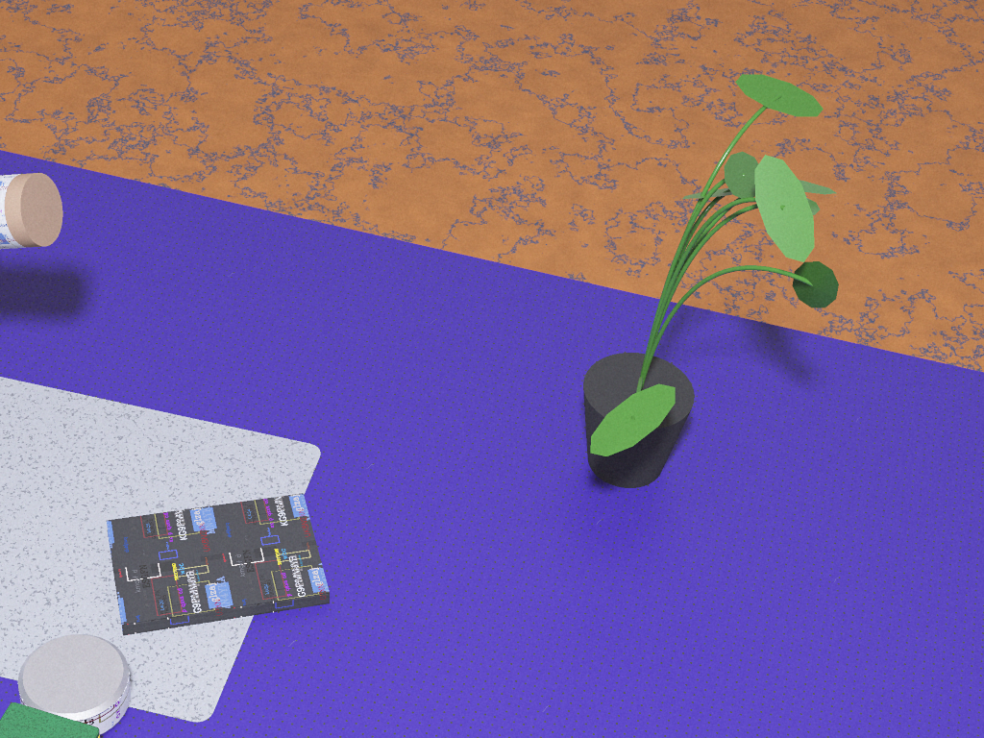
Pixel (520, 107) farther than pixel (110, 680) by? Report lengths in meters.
Approx. 2.20 m.
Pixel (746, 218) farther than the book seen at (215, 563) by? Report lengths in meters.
Approx. 1.86 m.
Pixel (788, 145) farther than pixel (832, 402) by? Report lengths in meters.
Approx. 1.82 m.
